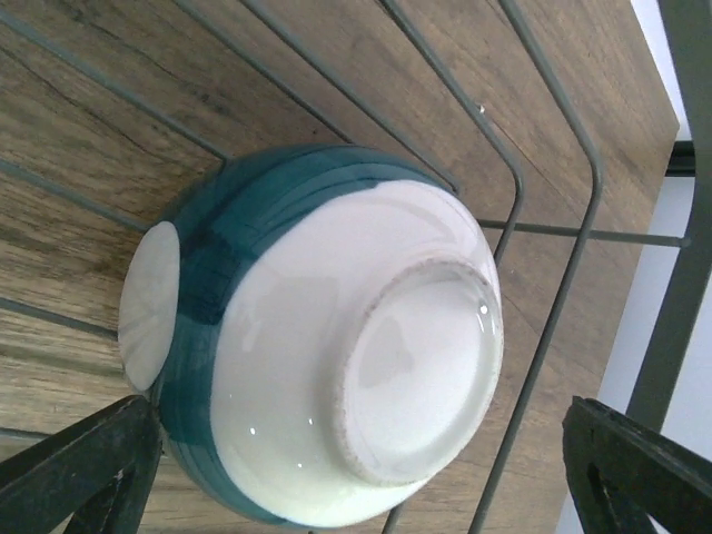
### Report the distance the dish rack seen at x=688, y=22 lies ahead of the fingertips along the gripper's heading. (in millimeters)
48 mm

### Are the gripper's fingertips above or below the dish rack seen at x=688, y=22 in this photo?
below

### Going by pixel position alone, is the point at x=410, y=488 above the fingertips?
no

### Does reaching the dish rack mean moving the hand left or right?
right

